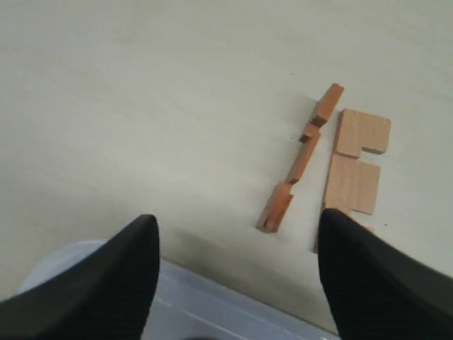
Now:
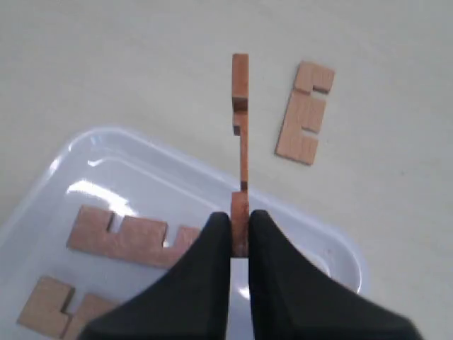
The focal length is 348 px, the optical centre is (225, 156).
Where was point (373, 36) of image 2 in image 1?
[438, 59]
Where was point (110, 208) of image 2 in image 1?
out of view
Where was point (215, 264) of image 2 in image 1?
on the gripper
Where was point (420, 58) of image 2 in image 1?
out of view
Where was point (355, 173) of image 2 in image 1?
hidden
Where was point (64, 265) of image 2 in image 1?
out of view
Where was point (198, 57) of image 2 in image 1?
[200, 116]
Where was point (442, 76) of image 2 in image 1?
out of view
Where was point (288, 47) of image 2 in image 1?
[322, 87]
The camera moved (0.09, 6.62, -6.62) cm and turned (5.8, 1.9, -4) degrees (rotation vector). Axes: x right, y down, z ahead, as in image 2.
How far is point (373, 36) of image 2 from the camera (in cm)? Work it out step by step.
In image 1: (438, 59)
Lens distortion: small
Without the rotation = (438, 59) rotated by (-5.8, -1.9, 4) degrees = (423, 111)
Disparity in y = 111 - 36 = 75 px
Pixels from centre = 111 - 156 = -45 px
Depth = (focal length * move down - pixels from centre * move ahead) / disparity = (348 * 6.62 - (-45) * (-6.62)) / 75 = (2303.76 - 297.9) / 75 = 2005.86 / 75 = 26.7 cm
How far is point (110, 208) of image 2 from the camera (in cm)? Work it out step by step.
In image 1: out of view, so can't triangulate
Estimated depth: about 20.9 cm
